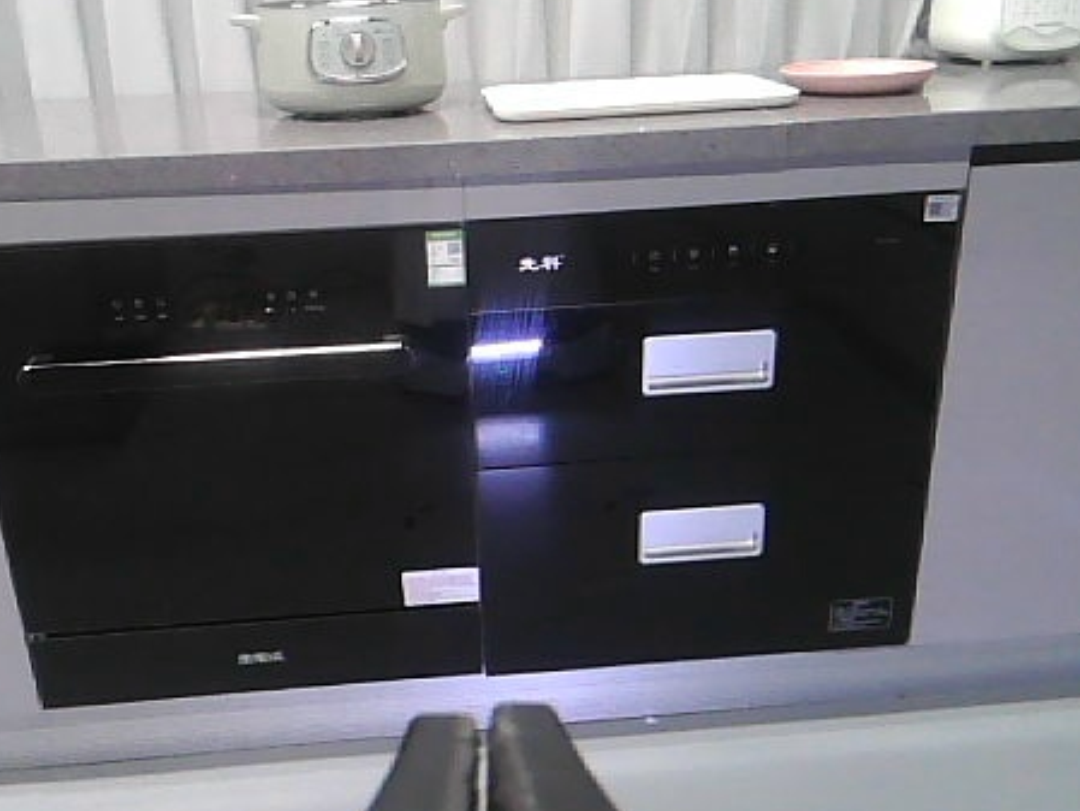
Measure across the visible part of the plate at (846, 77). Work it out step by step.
Actual span ≈ 17.1 cm
Edges: (785, 77), (927, 77)
Apparent span = 927 - 785 = 142 px
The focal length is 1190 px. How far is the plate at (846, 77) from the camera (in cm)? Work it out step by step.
Distance from the camera = focal length · actual span / apparent span = 1190 · 17.1 / 142 = 143.3 cm
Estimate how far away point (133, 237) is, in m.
1.33
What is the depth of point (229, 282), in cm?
136.6
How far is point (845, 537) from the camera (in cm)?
157.6
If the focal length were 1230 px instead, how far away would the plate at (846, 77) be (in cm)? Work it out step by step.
Distance from the camera = focal length · actual span / apparent span = 1230 · 17.1 / 142 = 148.1 cm
